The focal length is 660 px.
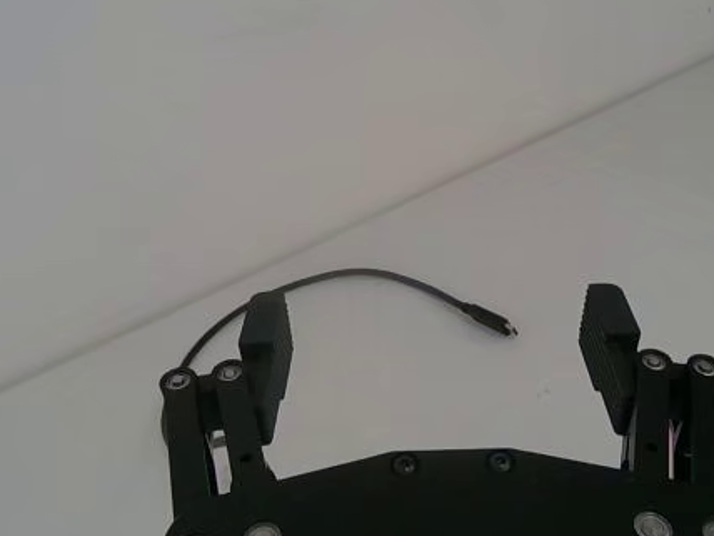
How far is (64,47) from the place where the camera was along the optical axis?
402mm

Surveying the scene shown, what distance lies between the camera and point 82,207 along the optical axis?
0.440 meters

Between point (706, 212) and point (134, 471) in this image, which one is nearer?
point (134, 471)

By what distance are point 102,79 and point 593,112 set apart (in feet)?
1.476

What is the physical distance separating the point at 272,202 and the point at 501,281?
0.189 m

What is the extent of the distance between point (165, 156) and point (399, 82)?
0.187m

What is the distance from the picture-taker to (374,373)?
1.175 ft

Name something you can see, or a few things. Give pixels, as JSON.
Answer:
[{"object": "cable", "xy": [491, 319]}]

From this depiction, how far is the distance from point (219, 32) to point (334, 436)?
27.7 cm

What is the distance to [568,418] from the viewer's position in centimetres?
30.4

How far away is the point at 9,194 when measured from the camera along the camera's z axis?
1.365 ft

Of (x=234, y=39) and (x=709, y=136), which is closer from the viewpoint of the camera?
(x=234, y=39)

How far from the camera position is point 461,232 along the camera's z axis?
477 millimetres

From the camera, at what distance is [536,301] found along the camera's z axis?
388 millimetres

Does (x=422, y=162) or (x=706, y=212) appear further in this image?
(x=422, y=162)

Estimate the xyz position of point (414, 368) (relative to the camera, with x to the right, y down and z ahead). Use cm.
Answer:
(3.2, 5.4, 35.5)

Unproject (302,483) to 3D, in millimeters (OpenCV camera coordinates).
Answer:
(-9, 37, 114)

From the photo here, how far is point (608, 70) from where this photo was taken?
64.3 centimetres
